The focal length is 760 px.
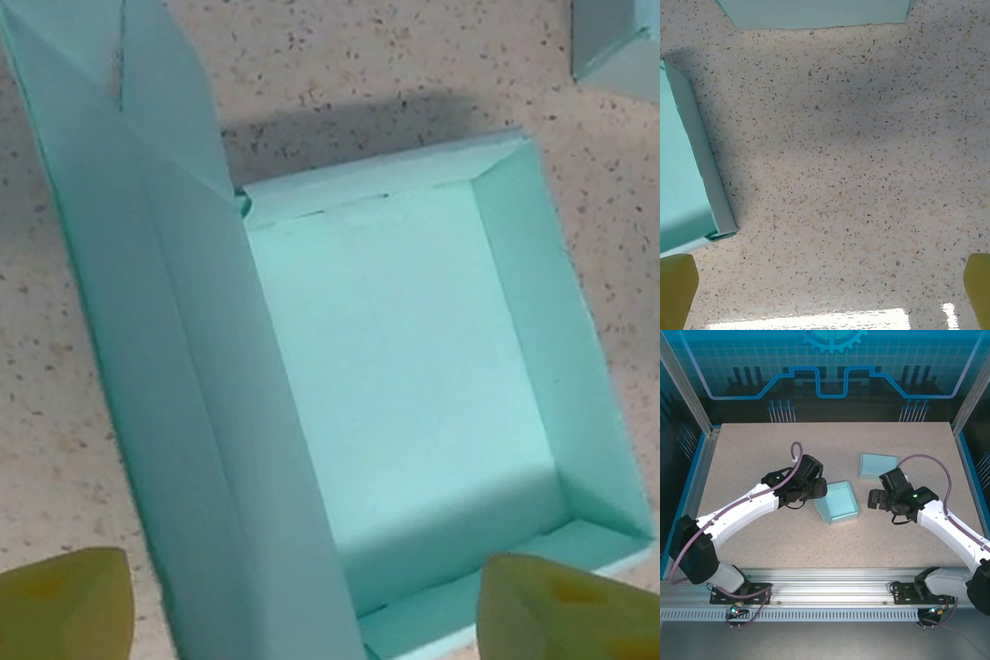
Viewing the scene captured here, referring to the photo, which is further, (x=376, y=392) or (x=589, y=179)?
(x=589, y=179)

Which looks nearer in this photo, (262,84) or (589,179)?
(262,84)

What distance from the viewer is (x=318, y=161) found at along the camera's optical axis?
0.277 meters

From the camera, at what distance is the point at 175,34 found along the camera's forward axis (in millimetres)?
262

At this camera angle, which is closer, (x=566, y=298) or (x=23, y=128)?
(x=23, y=128)

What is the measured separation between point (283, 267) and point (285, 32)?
9.0cm

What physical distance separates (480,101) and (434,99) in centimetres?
2.0

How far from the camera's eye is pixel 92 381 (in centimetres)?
24.5

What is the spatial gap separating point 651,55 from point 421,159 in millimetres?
112

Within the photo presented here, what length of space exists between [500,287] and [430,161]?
66mm

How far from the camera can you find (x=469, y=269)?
0.950 ft

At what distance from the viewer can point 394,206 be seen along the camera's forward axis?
28.3 cm

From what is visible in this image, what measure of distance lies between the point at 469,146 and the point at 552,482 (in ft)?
0.430

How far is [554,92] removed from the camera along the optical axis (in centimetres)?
31.0

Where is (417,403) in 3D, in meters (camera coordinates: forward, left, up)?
(0.278, -0.031, -0.027)

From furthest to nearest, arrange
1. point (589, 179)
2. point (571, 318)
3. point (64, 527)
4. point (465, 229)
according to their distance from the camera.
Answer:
point (589, 179), point (465, 229), point (571, 318), point (64, 527)

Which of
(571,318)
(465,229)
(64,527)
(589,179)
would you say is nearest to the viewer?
(64,527)

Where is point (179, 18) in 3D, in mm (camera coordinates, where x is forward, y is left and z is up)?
(267, 55, 113)

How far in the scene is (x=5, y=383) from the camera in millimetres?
237

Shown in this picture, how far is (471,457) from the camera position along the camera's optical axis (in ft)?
0.925

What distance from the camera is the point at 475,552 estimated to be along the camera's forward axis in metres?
0.279

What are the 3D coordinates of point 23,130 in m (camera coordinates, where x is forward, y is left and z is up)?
(0.246, 0.103, 0.067)
